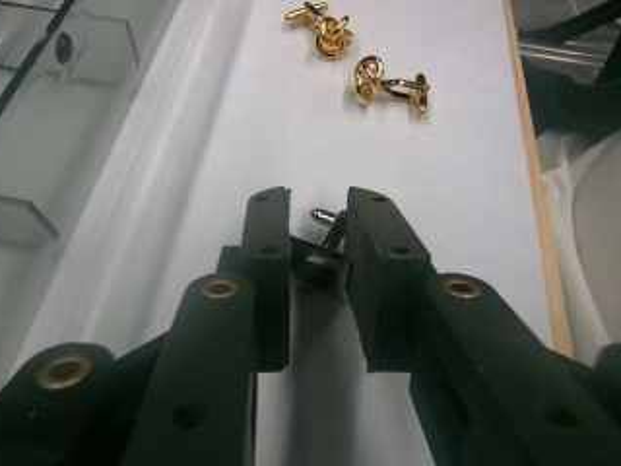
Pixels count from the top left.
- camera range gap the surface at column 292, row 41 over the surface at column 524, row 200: 2 centimetres
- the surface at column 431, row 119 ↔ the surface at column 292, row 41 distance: 6 centimetres
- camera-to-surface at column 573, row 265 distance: 17 centimetres
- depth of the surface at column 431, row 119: 14 centimetres
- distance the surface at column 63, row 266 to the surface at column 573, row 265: 18 centimetres
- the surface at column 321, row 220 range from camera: 12 centimetres
